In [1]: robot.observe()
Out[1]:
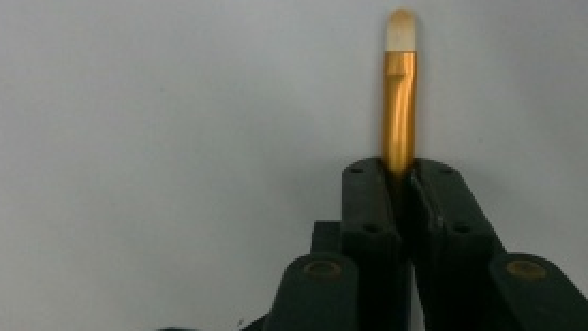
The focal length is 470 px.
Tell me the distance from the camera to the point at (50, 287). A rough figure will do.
12 cm

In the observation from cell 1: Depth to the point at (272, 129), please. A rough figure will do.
11 cm

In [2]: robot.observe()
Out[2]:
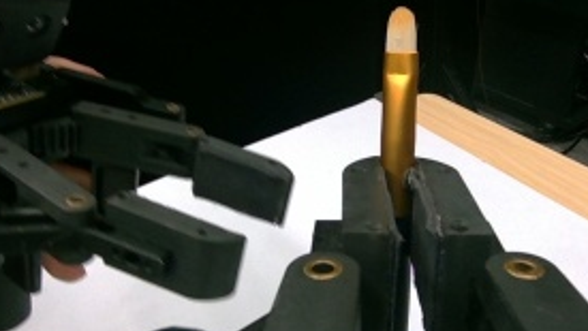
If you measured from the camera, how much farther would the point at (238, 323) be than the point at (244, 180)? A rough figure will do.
18 cm

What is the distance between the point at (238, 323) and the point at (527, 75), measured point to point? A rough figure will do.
153 cm

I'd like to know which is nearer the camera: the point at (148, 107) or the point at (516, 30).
The point at (148, 107)

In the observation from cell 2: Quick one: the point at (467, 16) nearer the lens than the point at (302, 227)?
No

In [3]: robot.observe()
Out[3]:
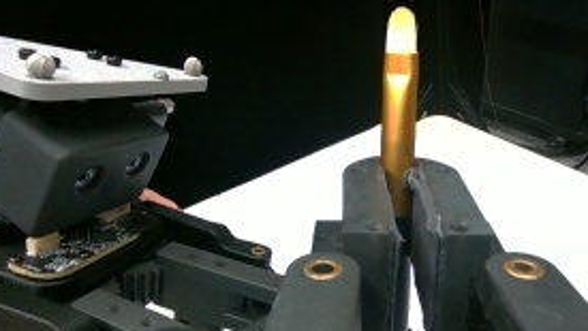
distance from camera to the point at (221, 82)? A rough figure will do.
125 cm

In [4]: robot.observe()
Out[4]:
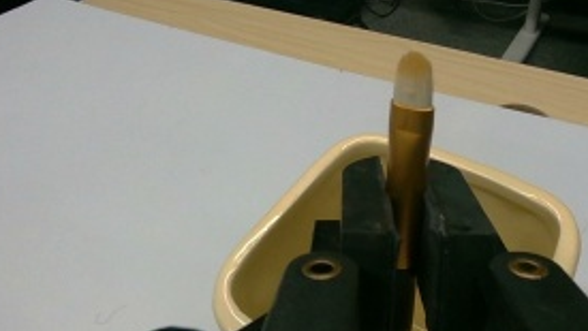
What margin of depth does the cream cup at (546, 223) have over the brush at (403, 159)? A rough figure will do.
4 cm

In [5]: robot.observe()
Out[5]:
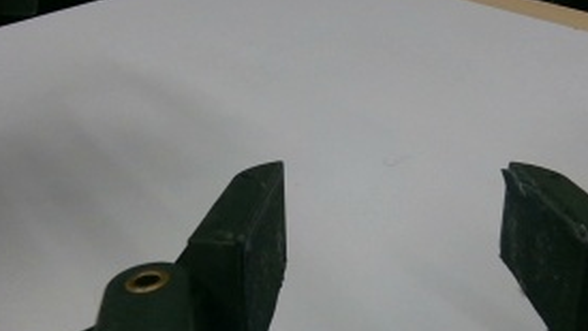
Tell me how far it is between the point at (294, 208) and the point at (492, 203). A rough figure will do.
10 cm

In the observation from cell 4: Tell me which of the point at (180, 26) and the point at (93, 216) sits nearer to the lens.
The point at (93, 216)

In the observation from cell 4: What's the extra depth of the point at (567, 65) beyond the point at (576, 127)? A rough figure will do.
109 cm

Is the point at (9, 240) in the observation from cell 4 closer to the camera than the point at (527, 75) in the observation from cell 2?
Yes

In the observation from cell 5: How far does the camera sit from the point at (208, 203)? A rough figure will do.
25 cm

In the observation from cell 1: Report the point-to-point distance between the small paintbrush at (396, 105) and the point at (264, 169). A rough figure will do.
3 cm

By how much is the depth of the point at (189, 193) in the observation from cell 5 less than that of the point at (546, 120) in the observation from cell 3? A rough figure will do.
130 cm

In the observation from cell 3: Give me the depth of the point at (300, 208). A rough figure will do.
50 cm

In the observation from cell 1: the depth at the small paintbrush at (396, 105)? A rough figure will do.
10 cm

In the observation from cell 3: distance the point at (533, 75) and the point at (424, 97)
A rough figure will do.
39 cm

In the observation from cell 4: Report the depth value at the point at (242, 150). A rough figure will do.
33 cm

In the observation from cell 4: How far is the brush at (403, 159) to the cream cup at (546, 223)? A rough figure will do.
7 cm

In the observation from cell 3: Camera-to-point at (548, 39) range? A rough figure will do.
142 cm

